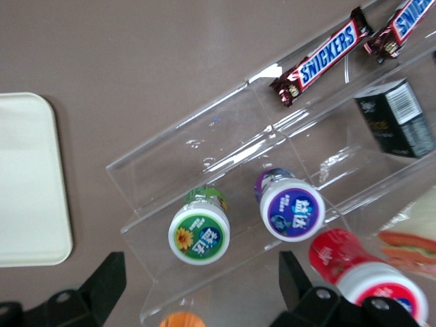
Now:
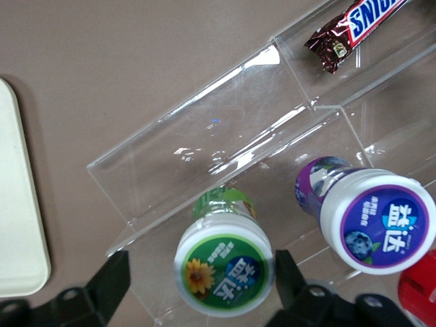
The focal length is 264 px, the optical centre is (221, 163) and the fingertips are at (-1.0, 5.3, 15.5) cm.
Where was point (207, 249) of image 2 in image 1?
[189, 222]
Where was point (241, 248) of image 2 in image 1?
[209, 222]
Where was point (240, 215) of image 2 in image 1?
[212, 204]
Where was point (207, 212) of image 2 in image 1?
[192, 201]
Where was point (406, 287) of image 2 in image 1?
[312, 251]
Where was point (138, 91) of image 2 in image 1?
[146, 112]
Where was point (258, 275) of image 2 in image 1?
[219, 239]
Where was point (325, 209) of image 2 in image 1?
[261, 201]
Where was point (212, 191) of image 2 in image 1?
[197, 189]
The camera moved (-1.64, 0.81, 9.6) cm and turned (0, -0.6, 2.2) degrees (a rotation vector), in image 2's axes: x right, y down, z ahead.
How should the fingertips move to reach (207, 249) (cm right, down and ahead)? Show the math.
Match in image 1: (189, 222)
Lens distortion: small
With the camera's turn undone = (189, 222) rotated by (0, 0.6, -2.2) degrees = (194, 223)
Parallax in y = 223 − 249 = -26 px
Pixels from centre = 223 − 163 = 60 px
Depth = (focal length × move down − pixels from centre × move ahead) / parallax = (264 × 0.81 − 60 × 9.6) / (-26) = (213.84 − 576) / (-26) = -362.16 / (-26) = 13.9 cm
Right of the camera = (x − centre x) × depth / focal length = (207 − 221) × 13.9 / 264 = -0.7 cm
Down from the camera = (y − centre y) × depth / focal length = (249 − 163) × 13.9 / 264 = 4.5 cm
From the fingertips = (right, down, depth) − fingertips = (-0.7, 4.5, 13.9) − (-1.0, 5.3, 15.5) = (0.3, -0.8, -1.6) cm
Between the fingers? yes
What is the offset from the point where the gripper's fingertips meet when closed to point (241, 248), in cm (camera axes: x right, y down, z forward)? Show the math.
Match in image 1: (209, 222)
Lens distortion: small
With the camera's turn undone = (209, 222) rotated by (0, 0.6, -2.2) degrees = (214, 222)
Parallax in x = 214 − 241 = -27 px
Pixels from centre = 214 − 221 = -7 px
Depth = (focal length × move right − pixels from centre × move ahead) / parallax = (264 × (-1.64) − (-7) × 9.6) / (-27) = (-432.96 − (-67.2)) / (-27) = -365.76 / (-27) = 13.5 cm
Right of the camera = (x − centre x) × depth / focal length = (241 − 221) × 13.5 / 264 = 1.0 cm
Down from the camera = (y − centre y) × depth / focal length = (248 − 163) × 13.5 / 264 = 4.3 cm
From the fingertips = (right, down, depth) − fingertips = (1.0, 4.3, 13.5) − (-1.0, 5.3, 15.5) = (2.0, -1.0, -2.0) cm
Between the fingers? maybe
